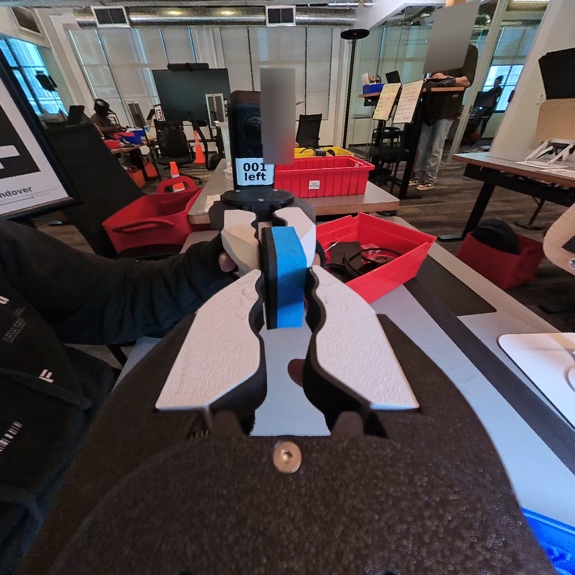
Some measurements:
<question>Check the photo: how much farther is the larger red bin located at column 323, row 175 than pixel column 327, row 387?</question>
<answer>The range offset of the larger red bin located at column 323, row 175 beyond pixel column 327, row 387 is 81.7 cm.</answer>
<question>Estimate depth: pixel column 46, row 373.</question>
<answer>The estimated depth of pixel column 46, row 373 from the camera is 29.7 cm.</answer>
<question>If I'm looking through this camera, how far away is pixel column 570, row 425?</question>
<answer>The estimated depth of pixel column 570, row 425 from the camera is 30.5 cm.</answer>
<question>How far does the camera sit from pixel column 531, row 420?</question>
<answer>In camera coordinates, pixel column 531, row 420 has a depth of 31.1 cm.</answer>
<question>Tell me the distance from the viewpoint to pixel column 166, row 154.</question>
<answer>Along the camera's viewing axis, pixel column 166, row 154 is 418.2 cm out.</answer>
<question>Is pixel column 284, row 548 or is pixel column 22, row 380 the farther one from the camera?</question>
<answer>In terms of distance to the camera, between pixel column 284, row 548 and pixel column 22, row 380 the larger belongs to pixel column 22, row 380.</answer>
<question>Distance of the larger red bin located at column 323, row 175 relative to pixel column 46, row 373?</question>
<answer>Pixel column 46, row 373 and the larger red bin located at column 323, row 175 are 89.3 cm apart.</answer>
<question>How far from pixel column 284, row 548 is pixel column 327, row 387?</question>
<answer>The distance of pixel column 327, row 387 from pixel column 284, row 548 is about 3.5 cm.</answer>
